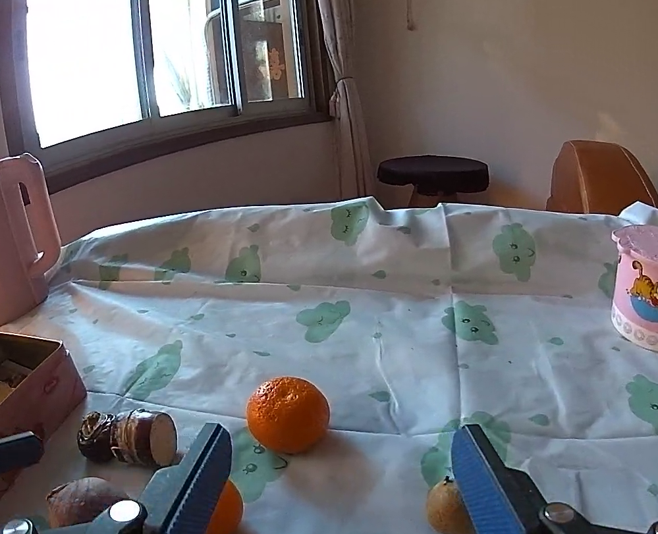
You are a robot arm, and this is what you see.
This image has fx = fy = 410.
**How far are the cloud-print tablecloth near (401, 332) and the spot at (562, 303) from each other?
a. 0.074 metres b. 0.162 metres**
b. 0.162 metres

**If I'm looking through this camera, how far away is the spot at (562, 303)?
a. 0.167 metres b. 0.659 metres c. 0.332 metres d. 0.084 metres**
c. 0.332 metres

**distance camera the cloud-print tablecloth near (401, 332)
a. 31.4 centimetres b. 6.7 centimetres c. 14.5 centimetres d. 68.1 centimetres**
a. 31.4 centimetres

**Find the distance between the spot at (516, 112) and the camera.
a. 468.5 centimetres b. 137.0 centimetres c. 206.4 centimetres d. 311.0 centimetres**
c. 206.4 centimetres

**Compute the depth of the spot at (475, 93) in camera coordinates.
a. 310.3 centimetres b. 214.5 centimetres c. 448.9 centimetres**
b. 214.5 centimetres

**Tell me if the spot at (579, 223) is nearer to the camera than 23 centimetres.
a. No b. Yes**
a. No

